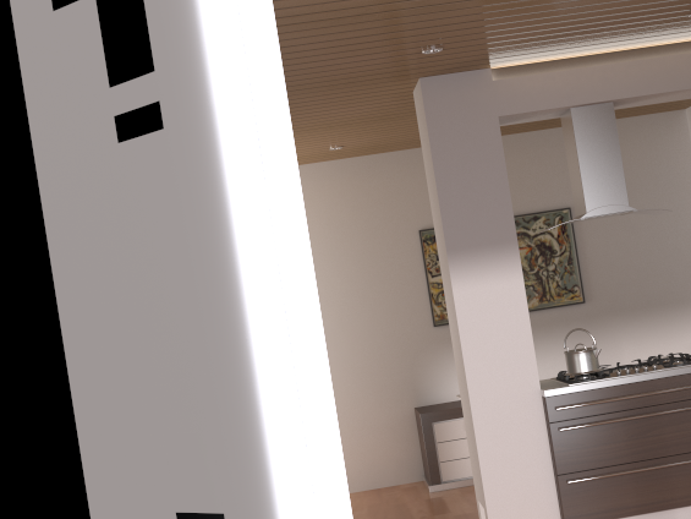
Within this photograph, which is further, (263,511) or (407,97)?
(407,97)

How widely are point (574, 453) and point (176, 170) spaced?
12.9ft

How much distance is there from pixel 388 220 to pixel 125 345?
6516 millimetres

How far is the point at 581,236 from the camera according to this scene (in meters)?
8.92

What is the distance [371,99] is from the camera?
6414 millimetres

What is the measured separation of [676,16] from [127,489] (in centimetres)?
401

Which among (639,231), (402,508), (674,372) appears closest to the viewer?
(674,372)

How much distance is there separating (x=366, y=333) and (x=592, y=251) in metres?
2.00

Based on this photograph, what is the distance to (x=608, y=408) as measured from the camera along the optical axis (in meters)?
5.85

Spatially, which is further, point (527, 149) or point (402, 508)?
point (527, 149)

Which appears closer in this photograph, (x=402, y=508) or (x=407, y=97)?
(x=407, y=97)

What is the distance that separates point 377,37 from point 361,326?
4.24 metres

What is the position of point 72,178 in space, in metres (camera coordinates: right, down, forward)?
(-0.61, -0.18, 2.46)

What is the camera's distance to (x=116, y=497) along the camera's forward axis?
2.43 metres

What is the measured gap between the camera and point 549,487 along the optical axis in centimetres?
590

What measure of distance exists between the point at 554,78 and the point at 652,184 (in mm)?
3300

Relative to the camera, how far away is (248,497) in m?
2.44

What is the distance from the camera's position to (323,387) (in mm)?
2480

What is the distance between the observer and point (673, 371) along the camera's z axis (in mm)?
5863

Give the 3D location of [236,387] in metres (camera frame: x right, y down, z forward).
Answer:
(-0.24, 0.29, 2.45)

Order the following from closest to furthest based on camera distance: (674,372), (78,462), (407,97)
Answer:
(78,462) < (674,372) < (407,97)

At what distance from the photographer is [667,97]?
621 cm

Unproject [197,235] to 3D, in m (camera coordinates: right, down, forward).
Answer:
(-0.33, -0.05, 2.46)
